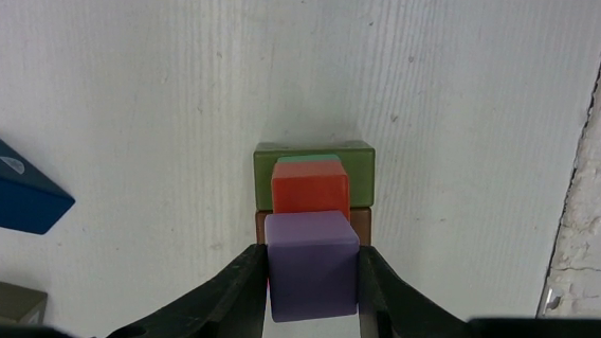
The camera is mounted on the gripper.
If a visual-servo error is the smooth purple cube at column 312, row 281's pixel position minus the blue wedge's, does the x part of that error point left or right? Right
In the camera view, does sliding the smooth purple cube at column 312, row 281 away from the blue wedge mean moving it left or right? Right
If you convert top-origin pixel y to y-up coordinates using y' = height - y, which has the larger y', the blue wedge or the smooth purple cube at column 312, row 281? The blue wedge
